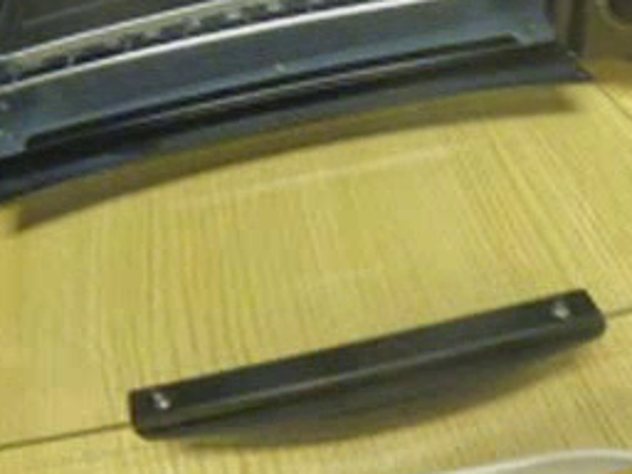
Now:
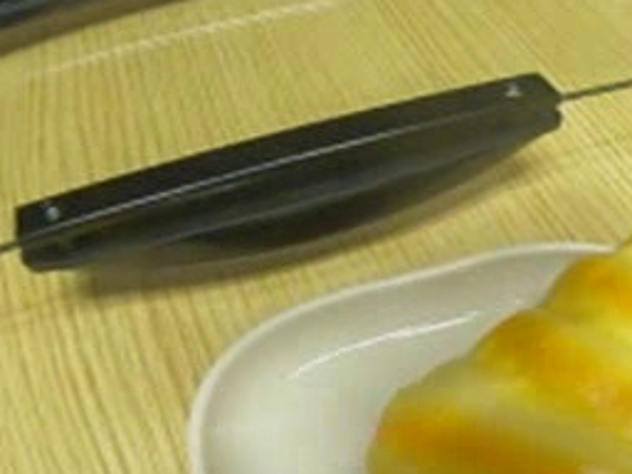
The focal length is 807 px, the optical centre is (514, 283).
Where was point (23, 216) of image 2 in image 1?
[133, 399]
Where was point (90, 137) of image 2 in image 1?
[192, 299]
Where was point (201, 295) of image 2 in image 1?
[285, 455]
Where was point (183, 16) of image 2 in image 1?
[279, 175]
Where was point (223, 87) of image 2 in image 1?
[313, 257]
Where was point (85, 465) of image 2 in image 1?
out of view
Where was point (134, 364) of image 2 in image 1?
out of view
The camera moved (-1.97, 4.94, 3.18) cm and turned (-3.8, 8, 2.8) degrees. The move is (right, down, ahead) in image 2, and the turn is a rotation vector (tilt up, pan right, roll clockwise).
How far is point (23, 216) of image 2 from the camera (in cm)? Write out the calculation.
Same point in image 1: (133, 399)
Lens distortion: too large to triangulate
Depth ≈ 17.1 cm
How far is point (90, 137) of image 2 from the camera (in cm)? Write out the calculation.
Same point in image 1: (192, 299)
Lens distortion: too large to triangulate
Depth ≈ 23.6 cm
